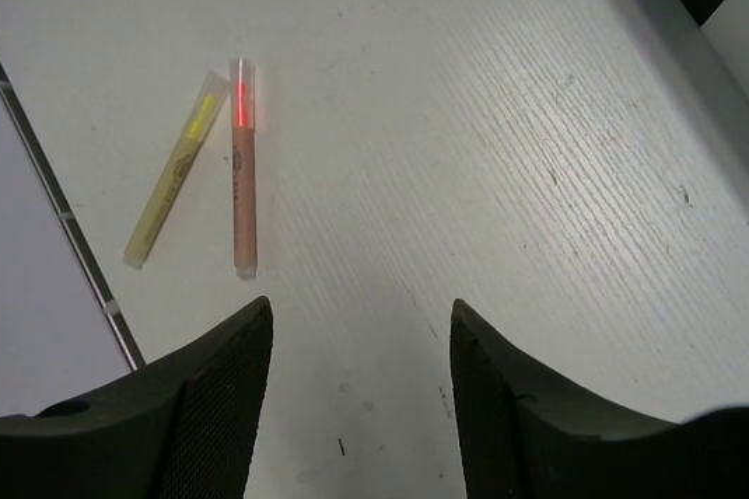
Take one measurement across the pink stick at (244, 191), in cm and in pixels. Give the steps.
Actual span ~ 12.2 cm
Edges: (242, 59), (246, 278)
Span in the image = sqrt((246 - 242)**2 + (278 - 59)**2) = 219 px
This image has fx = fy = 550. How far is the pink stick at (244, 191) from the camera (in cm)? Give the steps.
Distance from the camera = focal length * actual span / span in the image = 550 * 12.2 / 219 = 30.6 cm
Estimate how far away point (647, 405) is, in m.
0.261
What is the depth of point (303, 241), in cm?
29.8
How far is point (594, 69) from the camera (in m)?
0.269
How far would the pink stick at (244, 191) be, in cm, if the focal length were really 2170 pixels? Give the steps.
Distance from the camera = focal length * actual span / span in the image = 2170 * 12.2 / 219 = 120.9 cm
